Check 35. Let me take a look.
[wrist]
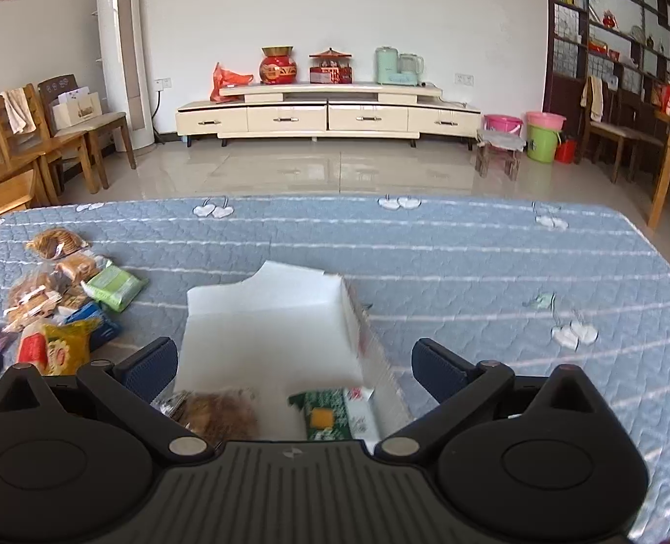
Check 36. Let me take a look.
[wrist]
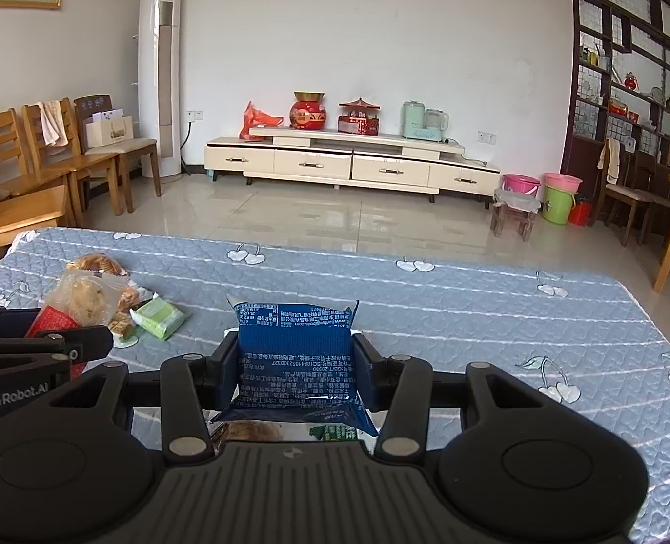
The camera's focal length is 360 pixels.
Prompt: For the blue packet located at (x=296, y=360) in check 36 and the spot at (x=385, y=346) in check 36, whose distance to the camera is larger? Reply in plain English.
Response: Looking at the blue packet located at (x=296, y=360) in check 36 and the spot at (x=385, y=346) in check 36, the one further back is the spot at (x=385, y=346) in check 36.

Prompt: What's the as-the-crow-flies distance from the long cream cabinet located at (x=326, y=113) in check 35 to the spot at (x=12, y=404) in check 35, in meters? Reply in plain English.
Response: The distance from the long cream cabinet located at (x=326, y=113) in check 35 to the spot at (x=12, y=404) in check 35 is 2.42 m.

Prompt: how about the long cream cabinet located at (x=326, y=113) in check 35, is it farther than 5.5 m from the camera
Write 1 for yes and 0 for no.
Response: 0

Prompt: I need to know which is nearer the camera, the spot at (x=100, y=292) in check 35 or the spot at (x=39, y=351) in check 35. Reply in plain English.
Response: Between the spot at (x=39, y=351) in check 35 and the spot at (x=100, y=292) in check 35, the nearer to the camera turns out to be the spot at (x=39, y=351) in check 35.

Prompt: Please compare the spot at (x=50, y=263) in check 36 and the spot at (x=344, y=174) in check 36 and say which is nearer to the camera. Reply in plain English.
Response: For the spot at (x=50, y=263) in check 36 versus the spot at (x=344, y=174) in check 36, closer to the camera is the spot at (x=50, y=263) in check 36.

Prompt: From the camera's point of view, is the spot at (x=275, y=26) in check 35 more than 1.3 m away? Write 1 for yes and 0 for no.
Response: 1

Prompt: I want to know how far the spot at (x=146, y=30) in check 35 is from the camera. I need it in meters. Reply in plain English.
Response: The z-distance from the camera to the spot at (x=146, y=30) in check 35 is 2.02 m.

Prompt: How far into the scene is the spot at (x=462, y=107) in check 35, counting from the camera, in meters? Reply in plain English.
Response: The range from the camera to the spot at (x=462, y=107) in check 35 is 2.21 m.

